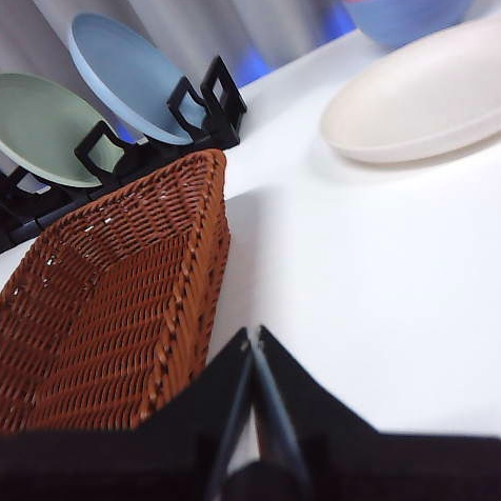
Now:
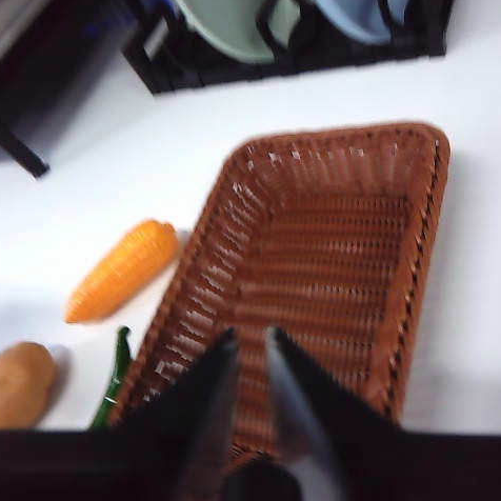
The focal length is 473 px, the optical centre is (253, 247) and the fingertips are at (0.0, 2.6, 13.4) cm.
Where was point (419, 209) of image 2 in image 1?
[198, 211]
